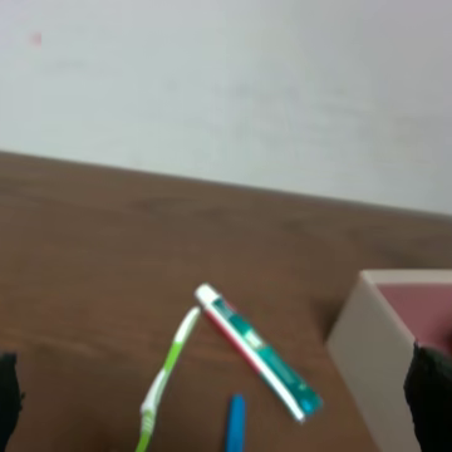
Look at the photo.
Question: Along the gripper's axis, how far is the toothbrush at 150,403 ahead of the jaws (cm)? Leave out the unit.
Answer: 13.9

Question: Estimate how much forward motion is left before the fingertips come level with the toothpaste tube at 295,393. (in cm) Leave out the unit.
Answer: 16.1

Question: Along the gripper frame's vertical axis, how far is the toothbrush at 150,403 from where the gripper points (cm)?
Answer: down 17.4

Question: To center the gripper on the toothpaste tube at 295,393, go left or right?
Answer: right

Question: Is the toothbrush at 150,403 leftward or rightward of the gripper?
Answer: left

